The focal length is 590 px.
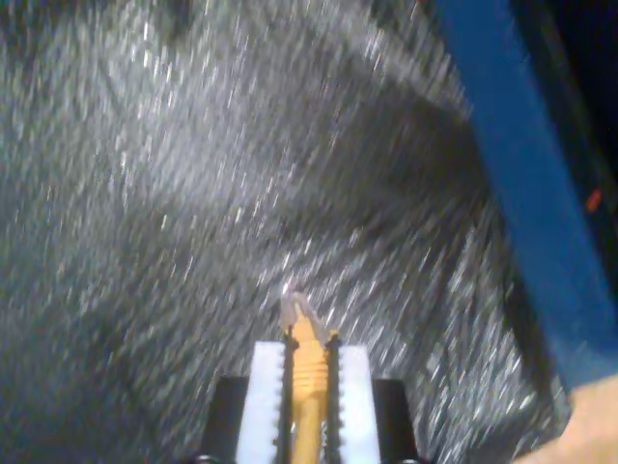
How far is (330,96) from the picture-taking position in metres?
0.423

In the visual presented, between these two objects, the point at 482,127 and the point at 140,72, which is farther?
the point at 482,127

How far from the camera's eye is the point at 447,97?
1.436ft

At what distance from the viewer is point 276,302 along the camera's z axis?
0.399 meters

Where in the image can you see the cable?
[308,367]

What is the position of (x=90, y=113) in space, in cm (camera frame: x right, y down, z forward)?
(-14.9, -7.7, 39.2)

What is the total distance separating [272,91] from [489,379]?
0.826 feet

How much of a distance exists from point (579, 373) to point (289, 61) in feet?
0.997

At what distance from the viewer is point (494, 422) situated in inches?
16.07

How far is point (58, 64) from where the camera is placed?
15.37 inches

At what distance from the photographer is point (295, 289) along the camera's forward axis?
1.322 feet

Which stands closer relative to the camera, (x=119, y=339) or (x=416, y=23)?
(x=119, y=339)

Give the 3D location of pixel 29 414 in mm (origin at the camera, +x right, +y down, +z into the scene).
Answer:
(-177, 114, 366)

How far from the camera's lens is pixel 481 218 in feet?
1.410

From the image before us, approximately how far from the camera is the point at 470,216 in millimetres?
429

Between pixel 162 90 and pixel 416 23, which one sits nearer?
pixel 162 90

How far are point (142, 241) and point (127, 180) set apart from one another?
0.042 meters

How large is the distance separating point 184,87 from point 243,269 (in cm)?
13.1
